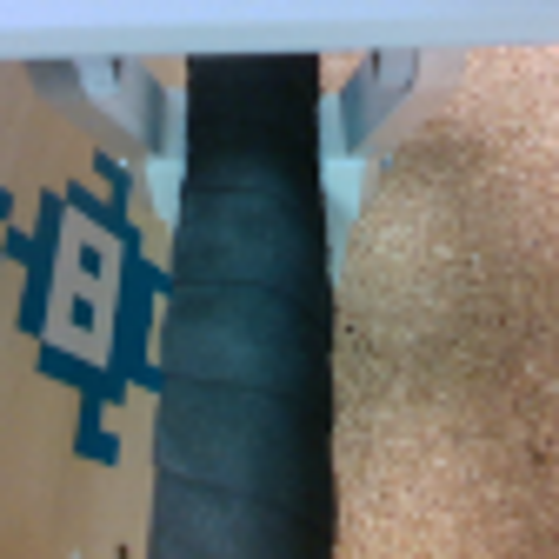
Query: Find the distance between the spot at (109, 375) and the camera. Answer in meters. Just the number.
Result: 0.201
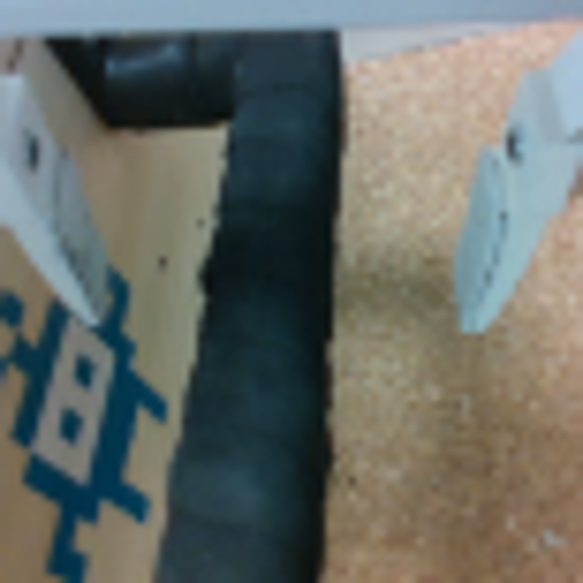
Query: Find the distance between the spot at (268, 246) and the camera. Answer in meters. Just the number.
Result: 0.177
